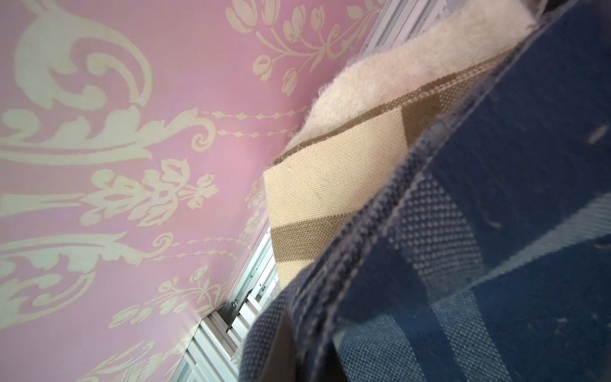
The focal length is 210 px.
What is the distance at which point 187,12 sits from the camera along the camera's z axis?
11.2 cm

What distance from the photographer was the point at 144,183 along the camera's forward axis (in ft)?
0.474

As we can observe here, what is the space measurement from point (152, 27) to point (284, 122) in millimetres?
139

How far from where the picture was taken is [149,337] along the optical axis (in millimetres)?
256

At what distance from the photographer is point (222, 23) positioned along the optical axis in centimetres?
12.8

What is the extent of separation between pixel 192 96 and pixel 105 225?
9.7 cm

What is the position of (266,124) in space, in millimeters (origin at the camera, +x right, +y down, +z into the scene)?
(-36, -58, 211)

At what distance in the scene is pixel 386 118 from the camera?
0.138 metres

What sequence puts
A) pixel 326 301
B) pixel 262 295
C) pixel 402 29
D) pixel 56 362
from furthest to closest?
pixel 262 295, pixel 402 29, pixel 56 362, pixel 326 301

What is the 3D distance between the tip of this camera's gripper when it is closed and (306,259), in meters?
0.085

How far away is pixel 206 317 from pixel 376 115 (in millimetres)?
396

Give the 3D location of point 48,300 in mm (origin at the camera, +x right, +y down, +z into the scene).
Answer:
(-164, 69, 138)

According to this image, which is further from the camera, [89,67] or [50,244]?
[50,244]

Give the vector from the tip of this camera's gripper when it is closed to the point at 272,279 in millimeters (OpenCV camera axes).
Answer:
(-45, 77, 223)

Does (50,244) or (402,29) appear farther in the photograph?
(402,29)

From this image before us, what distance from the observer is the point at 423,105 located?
12.5cm

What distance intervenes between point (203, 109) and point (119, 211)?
84 millimetres

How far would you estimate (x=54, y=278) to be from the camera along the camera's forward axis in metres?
0.132

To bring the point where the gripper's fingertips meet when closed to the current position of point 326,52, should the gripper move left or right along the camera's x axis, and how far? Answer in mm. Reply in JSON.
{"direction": "right", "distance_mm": 24}

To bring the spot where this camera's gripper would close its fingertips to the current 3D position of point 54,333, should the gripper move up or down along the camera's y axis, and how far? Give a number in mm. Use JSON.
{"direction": "down", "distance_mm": 48}

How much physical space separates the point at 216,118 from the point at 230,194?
8.7 cm

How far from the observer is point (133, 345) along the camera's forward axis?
23.8 cm

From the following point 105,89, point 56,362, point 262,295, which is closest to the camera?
point 105,89

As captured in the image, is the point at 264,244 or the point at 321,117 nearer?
the point at 321,117

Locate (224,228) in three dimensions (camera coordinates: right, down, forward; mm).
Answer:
(-93, 45, 253)

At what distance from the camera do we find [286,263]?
7.75 inches

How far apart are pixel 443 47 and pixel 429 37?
0.58 inches
